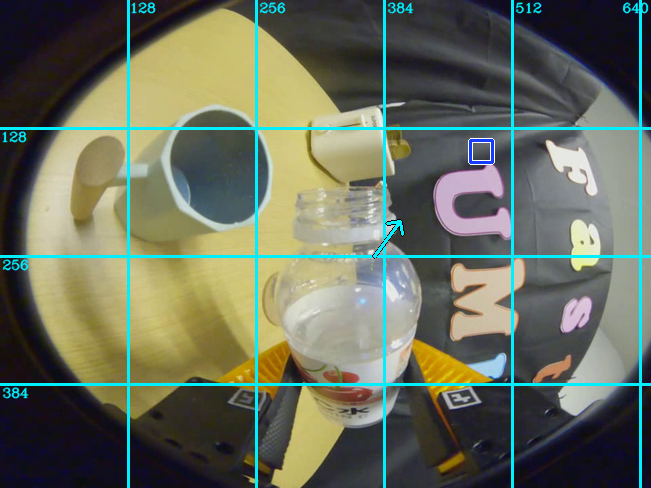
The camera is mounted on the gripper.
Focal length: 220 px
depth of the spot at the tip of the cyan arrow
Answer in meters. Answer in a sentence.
The z-distance from the camera to the spot at the tip of the cyan arrow is 0.784 metres.
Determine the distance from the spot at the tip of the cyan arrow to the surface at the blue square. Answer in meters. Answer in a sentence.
A straight line from the spot at the tip of the cyan arrow to the surface at the blue square would be 0.501 metres long.
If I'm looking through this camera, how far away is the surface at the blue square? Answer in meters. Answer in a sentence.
Measured from the camera, the surface at the blue square is 0.661 metres away.
